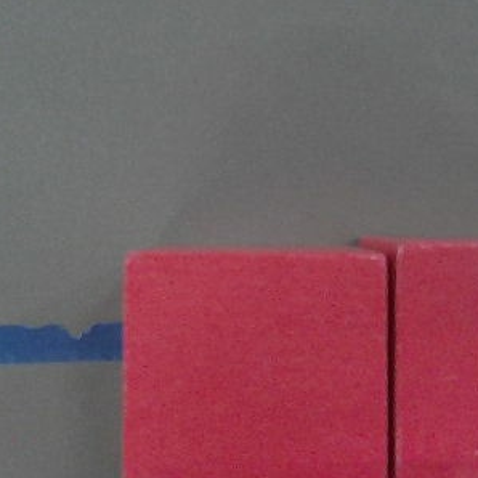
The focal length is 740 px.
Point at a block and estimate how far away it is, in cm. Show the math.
Pixel: (259, 345)
Edges: (124, 379), (385, 379)
Apparent size = 385 - 124 = 261 px
Real size ≈ 5.0 cm
Distance = focal length * real size / apparent size = 740 * 5.0 / 261 = 14.2 cm
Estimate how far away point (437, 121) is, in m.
0.19
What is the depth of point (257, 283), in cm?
14.3
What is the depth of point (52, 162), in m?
0.19
